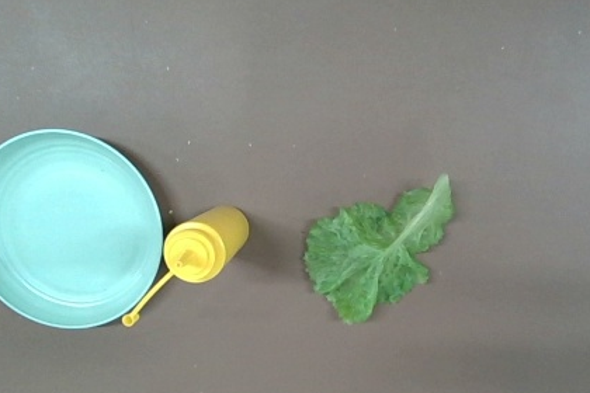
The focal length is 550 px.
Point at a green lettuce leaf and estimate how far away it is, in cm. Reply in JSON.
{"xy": [378, 247], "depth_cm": 53.4}
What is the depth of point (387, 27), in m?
0.511
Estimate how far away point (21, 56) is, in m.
0.522
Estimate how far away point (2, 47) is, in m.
0.521
